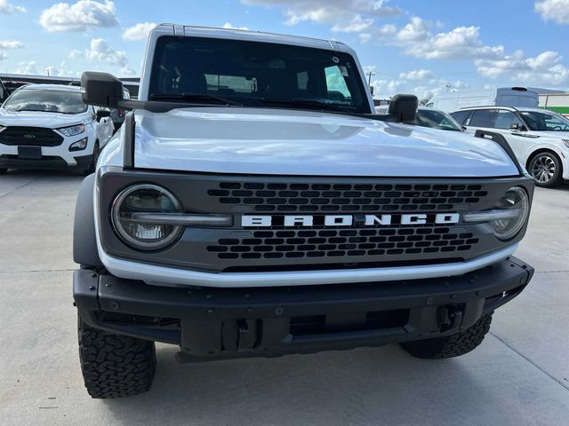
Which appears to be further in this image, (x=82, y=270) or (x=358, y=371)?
(x=358, y=371)

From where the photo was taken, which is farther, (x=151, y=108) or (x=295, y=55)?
(x=295, y=55)

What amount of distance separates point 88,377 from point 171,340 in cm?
61

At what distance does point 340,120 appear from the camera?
284cm

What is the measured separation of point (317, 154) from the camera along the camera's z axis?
187cm

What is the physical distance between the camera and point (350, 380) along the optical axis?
266 cm

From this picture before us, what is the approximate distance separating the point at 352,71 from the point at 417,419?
2.60 m

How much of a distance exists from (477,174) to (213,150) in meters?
1.14

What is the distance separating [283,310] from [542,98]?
109 feet

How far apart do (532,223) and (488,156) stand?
198 inches

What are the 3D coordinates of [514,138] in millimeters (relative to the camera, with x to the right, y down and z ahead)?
(4962, -1622, 10117)

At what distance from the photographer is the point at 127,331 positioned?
6.00 ft

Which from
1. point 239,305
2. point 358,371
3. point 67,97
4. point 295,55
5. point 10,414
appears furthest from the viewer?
point 67,97

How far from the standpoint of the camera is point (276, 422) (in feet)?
7.48

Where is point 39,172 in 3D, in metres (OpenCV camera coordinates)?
(-4.79, -0.79, 9.17)

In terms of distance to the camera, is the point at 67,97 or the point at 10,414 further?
the point at 67,97

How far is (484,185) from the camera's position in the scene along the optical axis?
202cm

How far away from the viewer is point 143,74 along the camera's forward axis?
322 cm

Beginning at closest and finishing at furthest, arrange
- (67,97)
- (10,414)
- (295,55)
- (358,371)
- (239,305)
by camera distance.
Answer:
(239,305), (10,414), (358,371), (295,55), (67,97)

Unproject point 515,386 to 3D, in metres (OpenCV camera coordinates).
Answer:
(1.32, 0.99, 2.67)

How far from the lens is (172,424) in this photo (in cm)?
223

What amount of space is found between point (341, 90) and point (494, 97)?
43.5ft

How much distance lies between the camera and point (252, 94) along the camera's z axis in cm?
324
